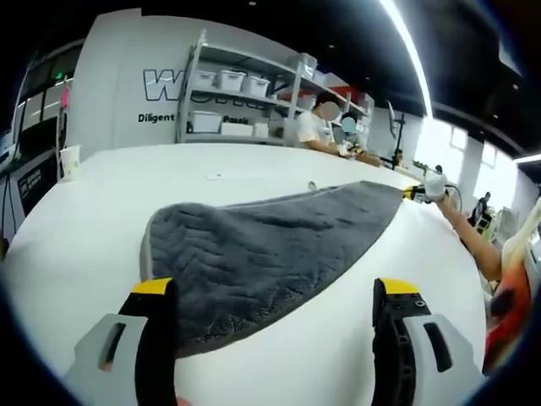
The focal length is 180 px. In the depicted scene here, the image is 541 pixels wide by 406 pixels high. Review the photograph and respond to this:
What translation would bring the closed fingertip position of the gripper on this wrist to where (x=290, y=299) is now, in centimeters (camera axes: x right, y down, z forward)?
(1.5, 2.5, 0.2)

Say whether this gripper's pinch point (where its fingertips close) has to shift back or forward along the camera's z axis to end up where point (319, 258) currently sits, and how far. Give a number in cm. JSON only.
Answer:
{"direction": "forward", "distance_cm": 5.2}

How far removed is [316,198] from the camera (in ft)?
1.134

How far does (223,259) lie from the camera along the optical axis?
15.1cm

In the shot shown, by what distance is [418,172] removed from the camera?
8.623 feet

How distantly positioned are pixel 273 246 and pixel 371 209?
10.39 inches

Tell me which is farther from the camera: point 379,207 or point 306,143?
point 306,143

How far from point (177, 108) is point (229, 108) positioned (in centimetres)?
80.7

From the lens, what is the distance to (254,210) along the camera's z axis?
0.832 feet

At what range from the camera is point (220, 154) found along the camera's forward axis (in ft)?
2.126

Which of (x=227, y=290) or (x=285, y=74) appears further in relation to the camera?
(x=285, y=74)

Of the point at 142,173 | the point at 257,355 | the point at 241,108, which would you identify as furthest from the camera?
the point at 241,108

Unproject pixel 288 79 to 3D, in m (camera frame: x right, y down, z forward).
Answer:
(0.250, -2.111, 2.550)

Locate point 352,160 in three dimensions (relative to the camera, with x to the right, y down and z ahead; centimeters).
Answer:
(64.4, -35.2, 135.5)

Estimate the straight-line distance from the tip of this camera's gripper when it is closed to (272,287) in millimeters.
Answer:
17

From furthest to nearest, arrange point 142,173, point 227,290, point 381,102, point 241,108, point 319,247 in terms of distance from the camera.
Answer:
point 381,102 > point 241,108 > point 142,173 > point 319,247 > point 227,290

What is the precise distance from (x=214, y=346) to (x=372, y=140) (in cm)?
594.0

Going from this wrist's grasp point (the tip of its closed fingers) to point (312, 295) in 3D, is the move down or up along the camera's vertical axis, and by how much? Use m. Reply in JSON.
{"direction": "down", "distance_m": 0.030}

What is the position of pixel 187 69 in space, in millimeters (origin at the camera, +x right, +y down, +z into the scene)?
(-1188, -1819, 1728)

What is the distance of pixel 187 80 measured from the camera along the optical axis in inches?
67.64

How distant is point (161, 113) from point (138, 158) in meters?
2.020

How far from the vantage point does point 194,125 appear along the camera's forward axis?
1901 millimetres

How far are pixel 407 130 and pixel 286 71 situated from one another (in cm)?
456.0

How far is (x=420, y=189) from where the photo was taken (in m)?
0.458

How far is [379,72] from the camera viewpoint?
8.879ft

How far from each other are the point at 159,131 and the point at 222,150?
6.305 feet

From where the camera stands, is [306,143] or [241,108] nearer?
[306,143]
